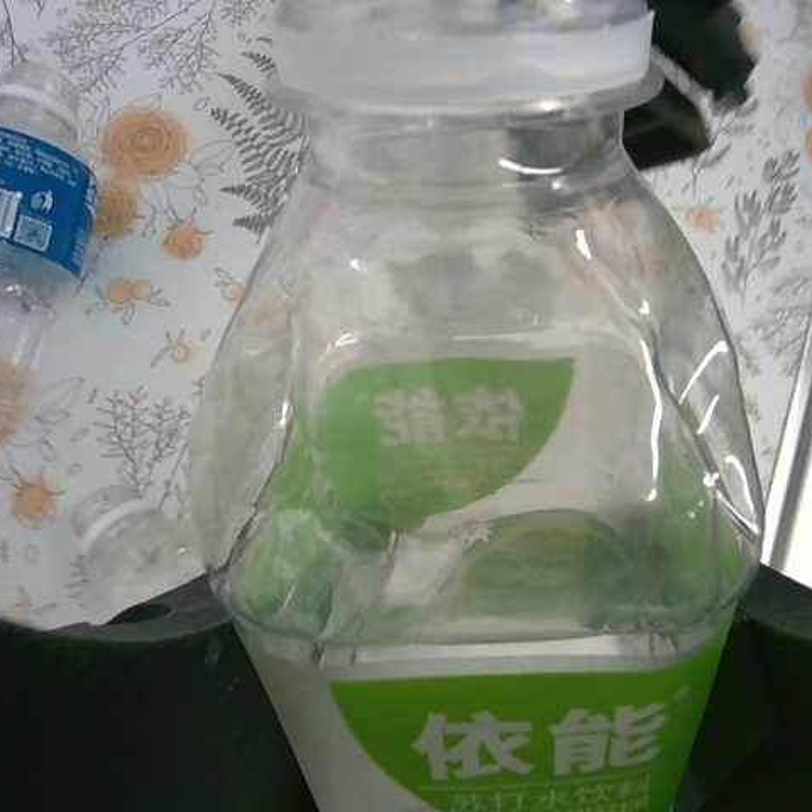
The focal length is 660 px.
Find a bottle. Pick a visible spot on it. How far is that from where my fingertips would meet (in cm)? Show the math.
Where the fingertips would meet: pixel (501, 491), depth ≈ 14.9 cm
Bottle: pixel (26, 178), depth ≈ 26.5 cm
Forward = object depth - fingertip depth = 26.5 - 14.9 = 11.6 cm
Right of the fingertips ≈ -19.1 cm
Down from the fingertips ≈ -11.1 cm
Total distance = √(forward² + right² + down²) = √(11.6² + (-19.1)² + (-11.1)²) = 25.0 cm
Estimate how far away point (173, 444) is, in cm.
30.8
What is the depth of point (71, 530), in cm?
29.3
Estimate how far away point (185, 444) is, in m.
0.309
